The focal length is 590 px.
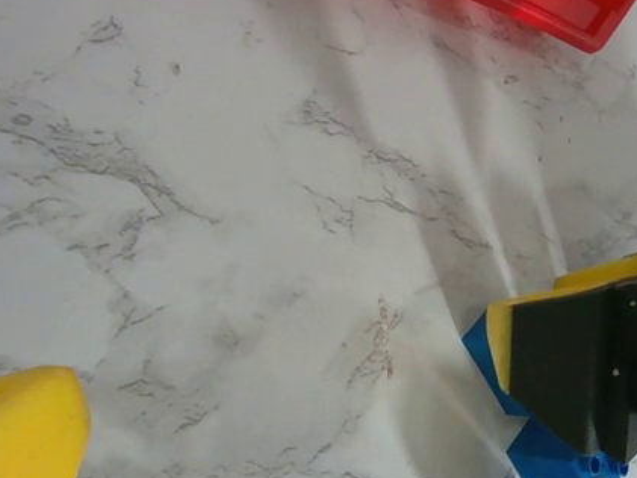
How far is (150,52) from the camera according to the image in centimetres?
22.4

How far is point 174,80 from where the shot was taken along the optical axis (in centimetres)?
22.7

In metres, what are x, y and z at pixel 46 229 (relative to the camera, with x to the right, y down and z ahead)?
(-0.086, -0.003, 0.197)

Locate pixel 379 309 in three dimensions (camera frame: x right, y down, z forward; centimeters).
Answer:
(2.7, 3.1, 26.0)

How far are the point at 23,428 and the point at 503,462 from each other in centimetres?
25.1

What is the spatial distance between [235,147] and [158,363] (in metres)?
0.086

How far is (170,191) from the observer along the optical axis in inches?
8.66

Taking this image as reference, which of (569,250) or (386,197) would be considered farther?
(569,250)

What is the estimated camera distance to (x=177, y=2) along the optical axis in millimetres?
233

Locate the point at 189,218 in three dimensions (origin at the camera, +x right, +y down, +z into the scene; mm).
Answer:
(-46, -8, 222)

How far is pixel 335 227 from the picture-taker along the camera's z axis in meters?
0.255

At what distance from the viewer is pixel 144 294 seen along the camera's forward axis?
20.9 centimetres

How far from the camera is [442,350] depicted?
0.275 m

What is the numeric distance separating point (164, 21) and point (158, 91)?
0.029m

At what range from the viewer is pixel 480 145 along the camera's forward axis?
12.34 inches

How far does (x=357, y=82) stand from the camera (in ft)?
0.902

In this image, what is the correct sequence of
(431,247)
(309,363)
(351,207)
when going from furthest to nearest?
(431,247), (351,207), (309,363)

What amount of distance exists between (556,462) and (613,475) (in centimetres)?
3.1

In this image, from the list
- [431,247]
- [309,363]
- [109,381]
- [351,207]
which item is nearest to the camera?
[109,381]

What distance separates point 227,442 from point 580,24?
0.295 metres

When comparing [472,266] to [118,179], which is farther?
[472,266]

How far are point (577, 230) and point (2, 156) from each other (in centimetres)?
30.0

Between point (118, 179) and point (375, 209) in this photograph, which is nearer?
point (118, 179)
